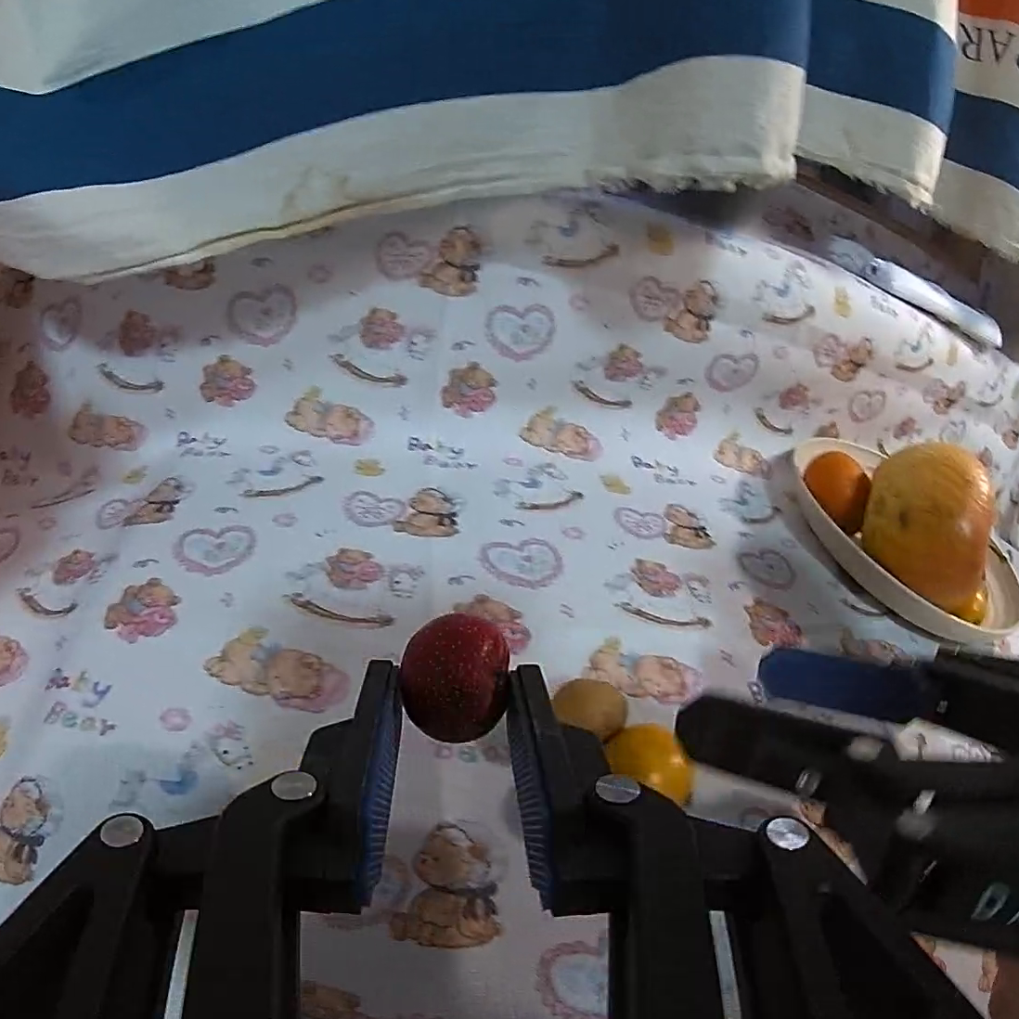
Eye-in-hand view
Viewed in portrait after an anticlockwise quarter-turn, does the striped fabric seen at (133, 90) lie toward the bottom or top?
Bottom
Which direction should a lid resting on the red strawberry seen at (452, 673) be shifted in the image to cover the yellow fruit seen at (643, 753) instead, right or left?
Right
